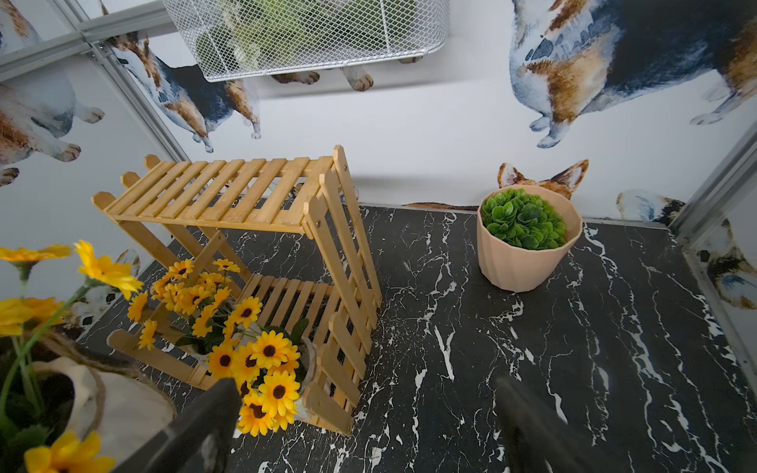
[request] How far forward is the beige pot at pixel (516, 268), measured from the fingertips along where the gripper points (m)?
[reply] 0.272 m
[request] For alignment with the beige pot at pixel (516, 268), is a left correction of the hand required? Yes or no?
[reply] No
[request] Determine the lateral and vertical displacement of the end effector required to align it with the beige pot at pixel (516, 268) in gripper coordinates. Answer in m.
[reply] Right 0.219 m, down 0.123 m
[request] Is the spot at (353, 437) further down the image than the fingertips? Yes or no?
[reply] Yes
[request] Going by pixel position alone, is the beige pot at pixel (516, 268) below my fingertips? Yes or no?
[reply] No
